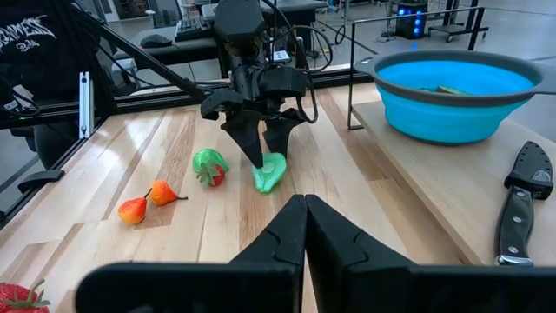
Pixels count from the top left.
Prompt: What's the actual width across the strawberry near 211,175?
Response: 3.7 cm.

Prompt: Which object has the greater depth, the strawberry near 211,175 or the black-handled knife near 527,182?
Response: The strawberry.

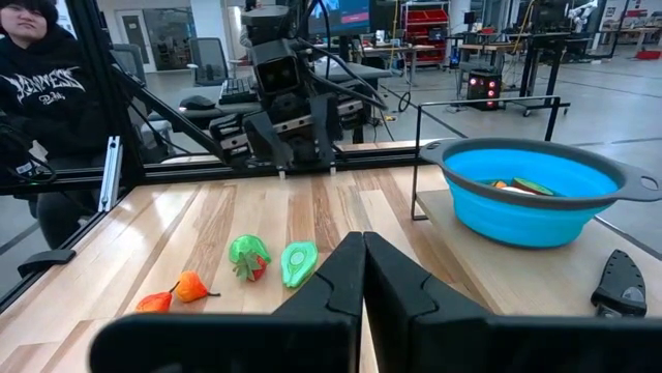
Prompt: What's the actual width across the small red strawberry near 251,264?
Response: 3.4 cm.

